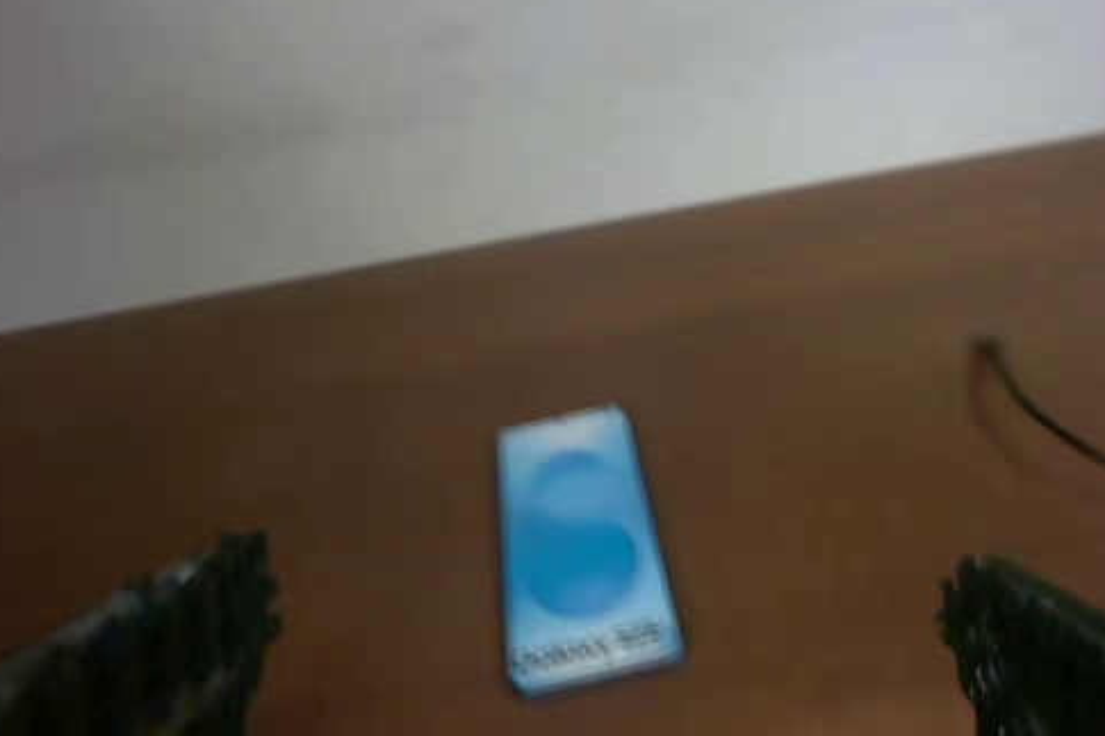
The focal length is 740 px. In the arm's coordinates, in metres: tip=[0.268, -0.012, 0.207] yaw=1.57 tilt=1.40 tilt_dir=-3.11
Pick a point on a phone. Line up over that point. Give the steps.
Phone: pixel (593, 632)
Spot straight below the gripper: below the image
Error right in the image ≈ -0.046 m
Error up in the image ≈ 0.127 m
Image right, in the arm's axes = (cos(yaw), sin(yaw)) = (cos(1.57), sin(1.57)) = (0.001, 1.000)
Image up, in the arm's axes = (-sin(yaw), cos(yaw)) = (-1.000, 0.001)
Move = error right · image right + error up · image up = -0.046 · (0.001, 1.000) + 0.127 · (-1.000, 0.001) = (-0.127, -0.046) m
Goal = tip + move = (0.268, -0.012) + (-0.127, -0.046) = (0.141, -0.058) m
Length of the move = √((-0.127)² + (-0.046)²) = 0.135 m
Lined up to begin with (within 0.02 m)? 0.135 ≥ 0.02, so no
